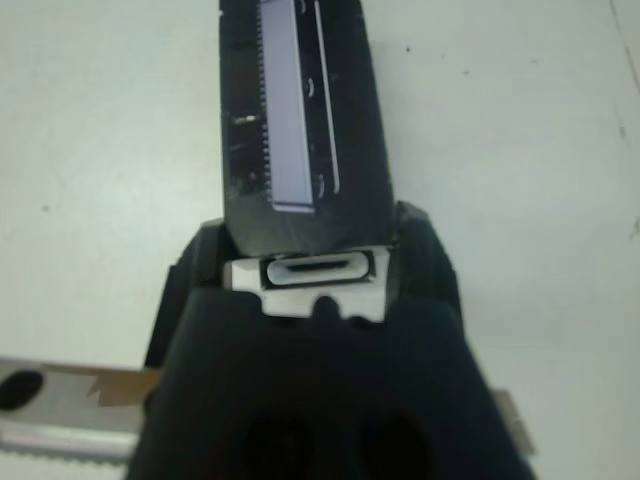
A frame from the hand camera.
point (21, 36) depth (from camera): 154 millimetres
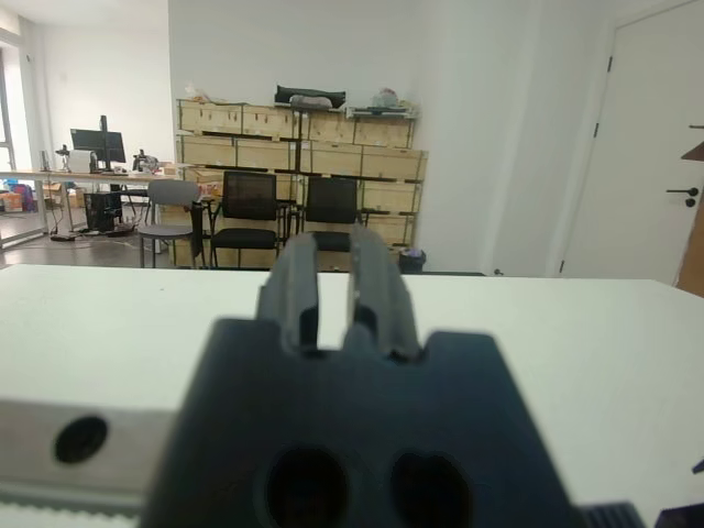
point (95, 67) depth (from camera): 4004 millimetres
